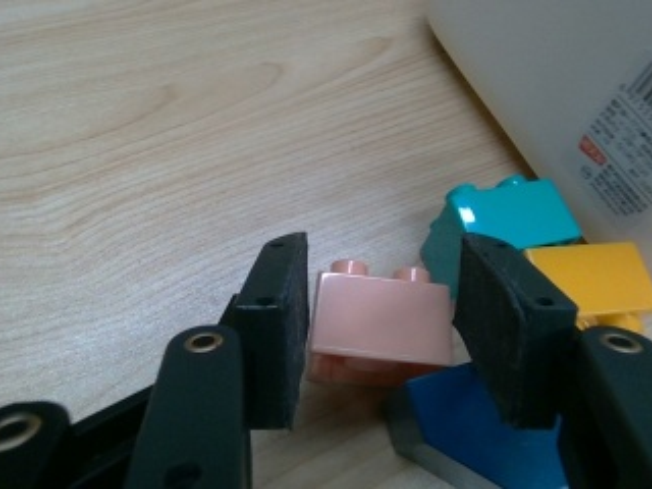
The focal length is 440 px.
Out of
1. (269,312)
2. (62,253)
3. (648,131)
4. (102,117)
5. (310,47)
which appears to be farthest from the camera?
(310,47)

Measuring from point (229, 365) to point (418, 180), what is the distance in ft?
0.365

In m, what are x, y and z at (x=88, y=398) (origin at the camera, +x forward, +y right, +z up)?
(0.116, -0.061, -0.040)

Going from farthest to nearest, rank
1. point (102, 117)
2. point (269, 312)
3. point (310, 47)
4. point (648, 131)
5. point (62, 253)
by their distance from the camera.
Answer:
point (310, 47) → point (102, 117) → point (62, 253) → point (648, 131) → point (269, 312)

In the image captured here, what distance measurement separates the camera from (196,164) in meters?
0.152

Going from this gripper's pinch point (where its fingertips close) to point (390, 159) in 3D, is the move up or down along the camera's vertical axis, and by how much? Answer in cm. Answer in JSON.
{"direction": "up", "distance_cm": 3.8}

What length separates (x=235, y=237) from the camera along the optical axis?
141 millimetres

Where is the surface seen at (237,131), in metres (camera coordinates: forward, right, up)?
(0.160, -0.032, 0.041)

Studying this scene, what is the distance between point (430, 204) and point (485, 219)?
0.130 feet

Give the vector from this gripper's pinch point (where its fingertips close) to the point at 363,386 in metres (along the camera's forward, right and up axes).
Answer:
(0.006, -0.003, -0.031)

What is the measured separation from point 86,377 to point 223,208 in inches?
2.43

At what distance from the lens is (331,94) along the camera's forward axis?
172 millimetres

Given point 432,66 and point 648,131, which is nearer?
point 648,131

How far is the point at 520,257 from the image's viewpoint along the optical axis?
8.3 centimetres

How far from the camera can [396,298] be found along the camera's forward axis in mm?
88

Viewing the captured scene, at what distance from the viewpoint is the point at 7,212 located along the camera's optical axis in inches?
5.45

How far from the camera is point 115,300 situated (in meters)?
0.128

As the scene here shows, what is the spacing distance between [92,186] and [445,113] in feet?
0.425

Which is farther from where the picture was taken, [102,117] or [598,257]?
[102,117]

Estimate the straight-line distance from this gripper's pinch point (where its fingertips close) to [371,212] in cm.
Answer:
4.0

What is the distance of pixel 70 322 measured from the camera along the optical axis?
12.4cm

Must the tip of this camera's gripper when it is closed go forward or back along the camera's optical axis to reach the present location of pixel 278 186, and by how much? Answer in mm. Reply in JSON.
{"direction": "forward", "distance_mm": 38}

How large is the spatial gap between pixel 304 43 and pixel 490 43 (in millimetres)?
76

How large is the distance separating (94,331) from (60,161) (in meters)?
0.062

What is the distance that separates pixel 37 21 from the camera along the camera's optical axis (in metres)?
0.177

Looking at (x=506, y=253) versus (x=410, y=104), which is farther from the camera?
(x=410, y=104)

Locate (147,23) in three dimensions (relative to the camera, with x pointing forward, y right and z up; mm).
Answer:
(182, -73, 90)
